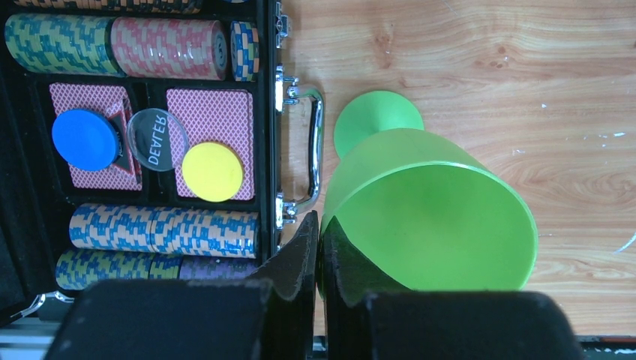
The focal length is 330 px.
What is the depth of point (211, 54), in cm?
21.3
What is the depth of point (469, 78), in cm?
25.6
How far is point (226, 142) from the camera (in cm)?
25.5
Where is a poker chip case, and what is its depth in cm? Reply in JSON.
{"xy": [45, 193], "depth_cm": 26.7}
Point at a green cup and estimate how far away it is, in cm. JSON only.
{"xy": [436, 219], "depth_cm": 16.4}
